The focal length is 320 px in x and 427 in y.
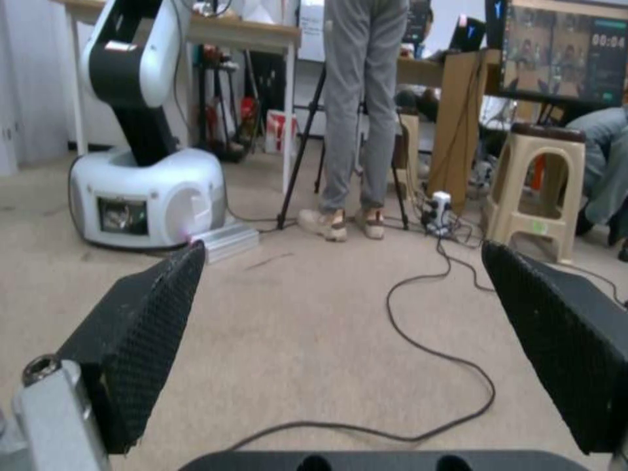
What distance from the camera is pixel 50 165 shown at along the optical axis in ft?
5.685

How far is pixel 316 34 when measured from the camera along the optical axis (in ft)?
9.560

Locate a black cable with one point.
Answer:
(425, 347)

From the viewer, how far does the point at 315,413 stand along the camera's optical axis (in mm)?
664

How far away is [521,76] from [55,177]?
2.324 m

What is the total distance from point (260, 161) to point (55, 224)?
4.278ft

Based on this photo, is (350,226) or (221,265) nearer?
(221,265)

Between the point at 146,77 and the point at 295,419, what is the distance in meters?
0.840

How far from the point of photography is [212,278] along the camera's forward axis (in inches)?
40.89

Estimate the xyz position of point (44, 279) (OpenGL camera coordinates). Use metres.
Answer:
(-0.783, -0.093, -0.912)

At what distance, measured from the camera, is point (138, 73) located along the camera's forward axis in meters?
0.932

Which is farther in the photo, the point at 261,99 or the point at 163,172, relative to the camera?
the point at 261,99

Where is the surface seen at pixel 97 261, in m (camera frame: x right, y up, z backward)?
(-0.704, -0.061, -1.022)

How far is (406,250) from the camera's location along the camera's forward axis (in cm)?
139.2

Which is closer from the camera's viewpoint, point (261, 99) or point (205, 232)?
point (205, 232)

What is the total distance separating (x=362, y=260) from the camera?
126.3 centimetres

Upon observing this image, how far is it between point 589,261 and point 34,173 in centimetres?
282.3

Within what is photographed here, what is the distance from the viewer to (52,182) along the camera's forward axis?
153.0 cm
